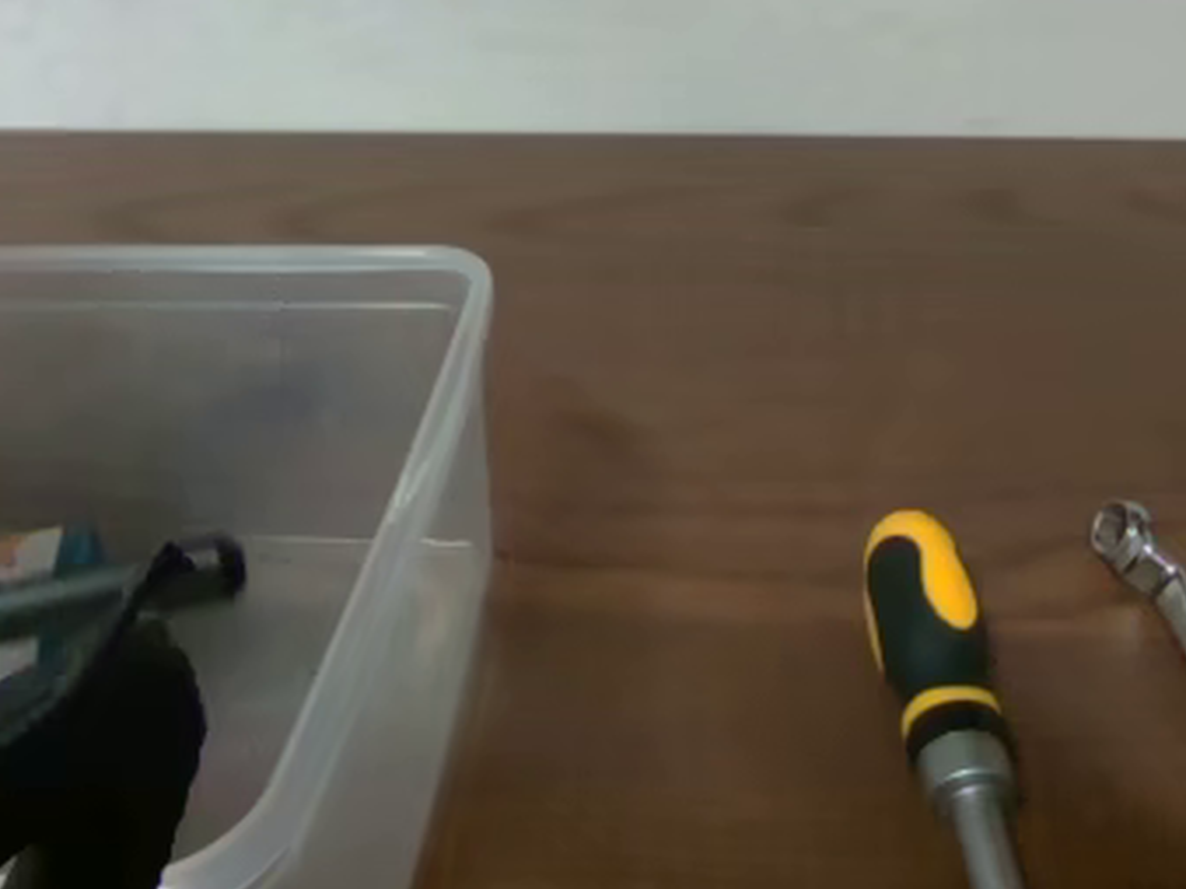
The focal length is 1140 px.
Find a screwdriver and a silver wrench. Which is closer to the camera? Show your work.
Screwdriver: at (921, 600), depth ≈ 28.9 cm
Silver wrench: at (1124, 540), depth ≈ 33.9 cm
Depths: 28.9 < 33.9
Closer: screwdriver
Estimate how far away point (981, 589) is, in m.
0.331
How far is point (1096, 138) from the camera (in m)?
0.608
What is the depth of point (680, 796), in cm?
27.4
